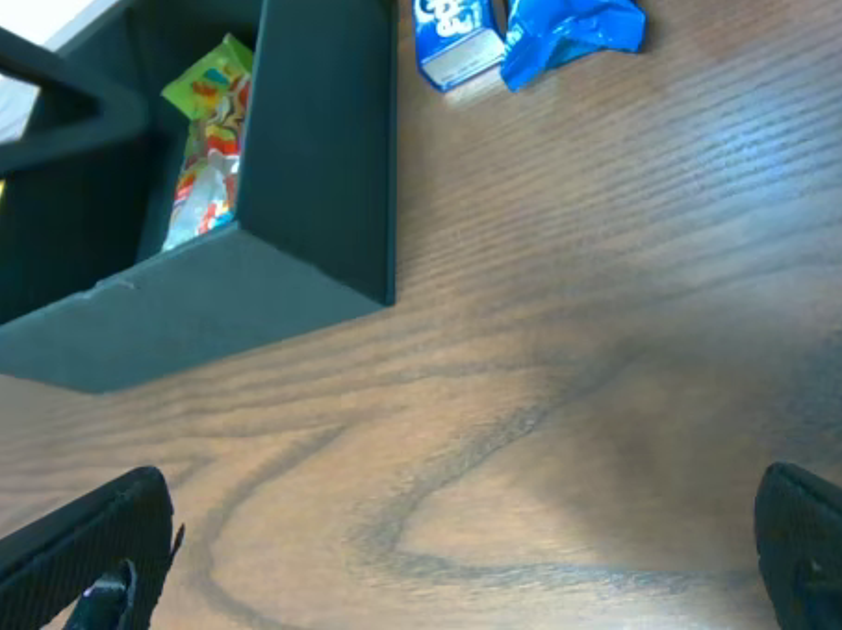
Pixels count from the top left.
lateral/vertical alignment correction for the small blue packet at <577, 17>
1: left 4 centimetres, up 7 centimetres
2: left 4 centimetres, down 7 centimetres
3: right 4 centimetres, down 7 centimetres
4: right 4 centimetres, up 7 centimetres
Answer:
4
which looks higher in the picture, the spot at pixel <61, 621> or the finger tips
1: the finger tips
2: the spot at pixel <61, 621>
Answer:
1
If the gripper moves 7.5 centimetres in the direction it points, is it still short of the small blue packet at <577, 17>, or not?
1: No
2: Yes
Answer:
2
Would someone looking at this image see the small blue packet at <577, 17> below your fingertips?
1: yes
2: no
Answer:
2
